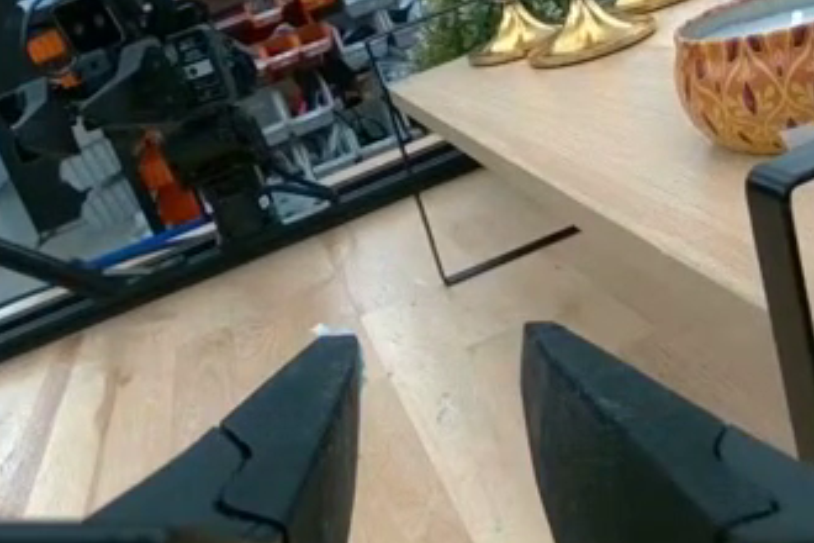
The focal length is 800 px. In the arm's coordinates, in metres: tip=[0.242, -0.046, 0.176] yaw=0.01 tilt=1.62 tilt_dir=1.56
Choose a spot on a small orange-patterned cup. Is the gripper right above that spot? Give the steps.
Small orange-patterned cup: pixel (797, 58)
Where the gripper would land: below the picture
Error right in the picture ≈ 0.103 m
Error up in the picture ≈ 0.106 m
Picture right, in the arm's axes = (cos(yaw), sin(yaw)) = (cos(0.01), sin(0.01)) = (1.000, 0.010)
Picture up, in the arm's axes = (-sin(yaw), cos(yaw)) = (-0.010, 1.000)
Move = error right × picture right + error up × picture up = 0.103 × (1.000, 0.010) + 0.106 × (-0.010, 1.000) = (0.102, 0.107) m
Goal = tip + move = (0.242, -0.046) + (0.102, 0.107) = (0.344, 0.061) m
Length of the move = √(0.102² + 0.107²) = 0.148 m
Lined up (within 0.02 m)? 0.148 ≥ 0.02, so no
